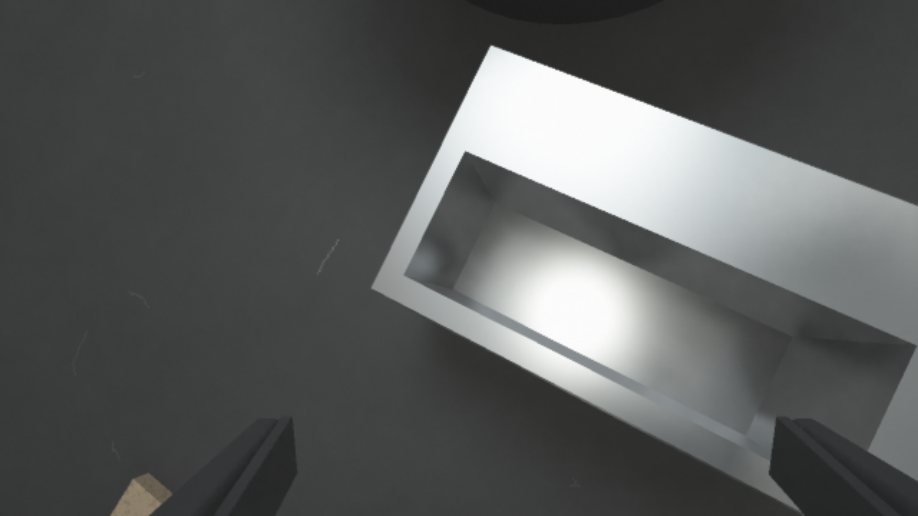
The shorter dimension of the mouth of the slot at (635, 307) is 3.3 cm.
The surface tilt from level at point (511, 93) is 0 degrees.
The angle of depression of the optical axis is 77 degrees.
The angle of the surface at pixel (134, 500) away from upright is 90 degrees.
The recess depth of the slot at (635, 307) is 5.8 cm.
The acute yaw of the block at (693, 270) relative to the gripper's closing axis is 27 degrees.
